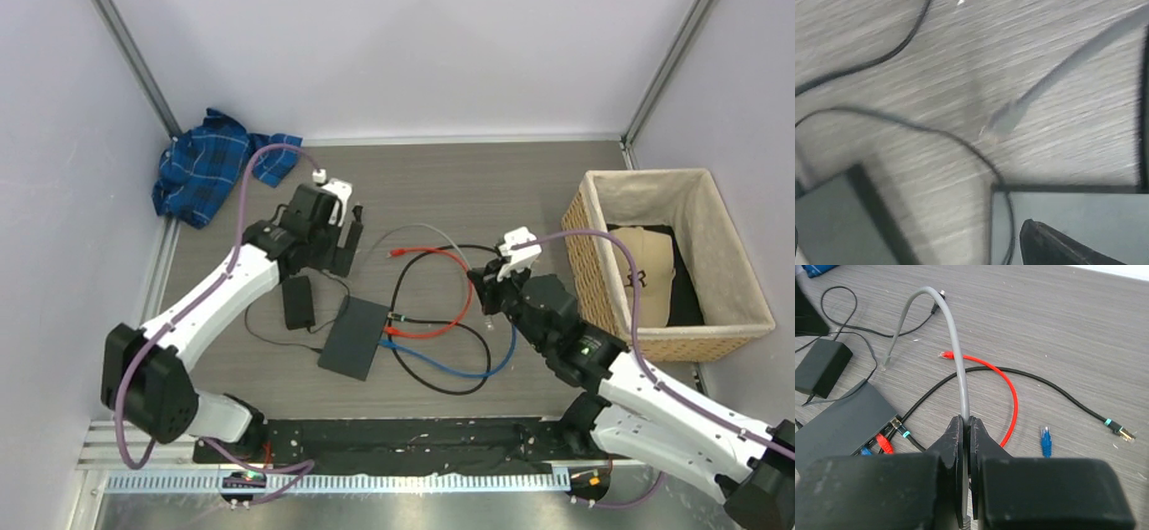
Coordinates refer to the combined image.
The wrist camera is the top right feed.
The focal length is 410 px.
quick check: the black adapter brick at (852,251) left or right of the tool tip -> left
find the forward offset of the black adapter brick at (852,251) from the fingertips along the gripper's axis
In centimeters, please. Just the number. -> 5.0
